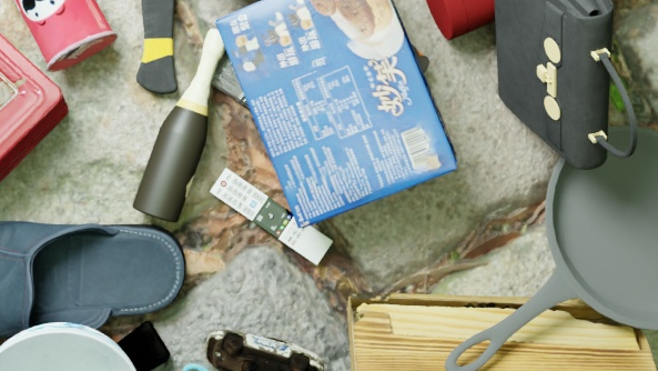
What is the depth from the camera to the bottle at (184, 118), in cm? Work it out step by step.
Opposite edges: (218, 31), (151, 217)
Physical span across the view: about 18.6 cm
Span in the image = sqrt((218 - 151)^2 + (217 - 31)^2) = 198 px
Focal length: about 1020 px
Depth = focal length * physical span / span in the image = 1020 * 18.6 / 198 = 95.8 cm
